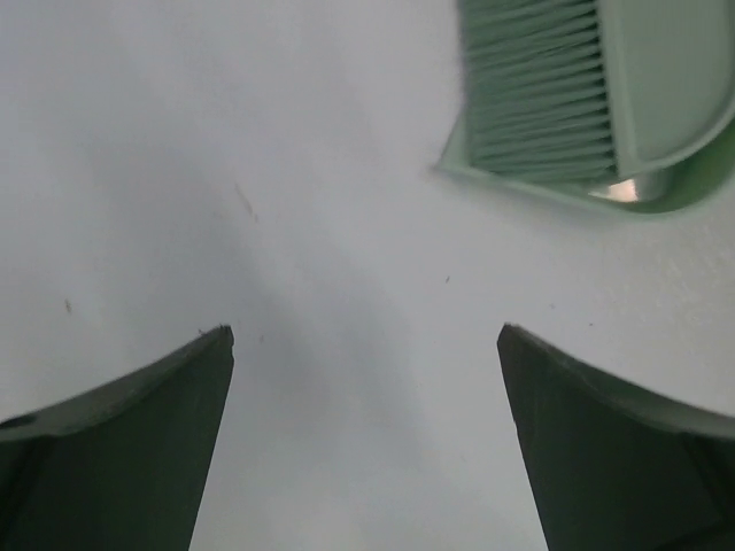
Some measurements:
camera-to-surface at (x=480, y=79) distance ... 0.236 meters
the surface at (x=226, y=102) / the surface at (x=340, y=37) distance ... 0.076 meters
real distance the brush bristles at (x=534, y=93) to the surface at (x=687, y=484) ... 0.213 meters
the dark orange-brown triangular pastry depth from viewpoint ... no dark orange-brown triangular pastry visible
